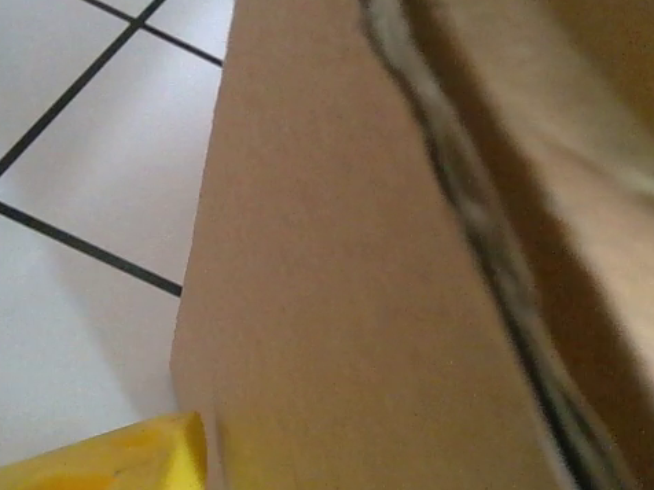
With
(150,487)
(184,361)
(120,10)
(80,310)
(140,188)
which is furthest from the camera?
(120,10)

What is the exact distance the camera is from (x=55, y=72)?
0.203 m

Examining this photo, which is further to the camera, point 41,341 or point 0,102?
point 0,102

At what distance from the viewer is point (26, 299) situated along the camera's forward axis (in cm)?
16.2

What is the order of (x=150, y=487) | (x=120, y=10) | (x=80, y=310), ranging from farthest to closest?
1. (x=120, y=10)
2. (x=80, y=310)
3. (x=150, y=487)

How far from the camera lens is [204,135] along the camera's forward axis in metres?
0.208

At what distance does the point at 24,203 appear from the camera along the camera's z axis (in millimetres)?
176

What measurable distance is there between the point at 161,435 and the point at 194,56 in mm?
183

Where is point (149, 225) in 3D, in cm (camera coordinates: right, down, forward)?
(-6.0, -0.7, 18.5)

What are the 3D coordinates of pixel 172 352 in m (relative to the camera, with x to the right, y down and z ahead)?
(-0.045, 0.031, 0.160)

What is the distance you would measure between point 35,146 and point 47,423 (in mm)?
95

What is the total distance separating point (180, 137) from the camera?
20.5 centimetres

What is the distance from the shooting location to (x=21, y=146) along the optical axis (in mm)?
185

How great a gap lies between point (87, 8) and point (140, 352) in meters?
0.148

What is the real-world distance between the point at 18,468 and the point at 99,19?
0.200m

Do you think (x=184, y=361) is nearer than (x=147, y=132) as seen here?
Yes

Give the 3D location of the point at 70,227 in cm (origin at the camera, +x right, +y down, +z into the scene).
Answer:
(-8.3, -0.6, 17.7)

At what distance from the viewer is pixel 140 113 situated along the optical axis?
205mm

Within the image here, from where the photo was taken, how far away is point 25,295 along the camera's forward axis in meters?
0.162

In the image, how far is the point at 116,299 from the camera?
0.556ft

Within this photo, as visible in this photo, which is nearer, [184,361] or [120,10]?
[184,361]

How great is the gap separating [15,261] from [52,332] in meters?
0.027

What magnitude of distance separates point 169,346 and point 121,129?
0.085 meters
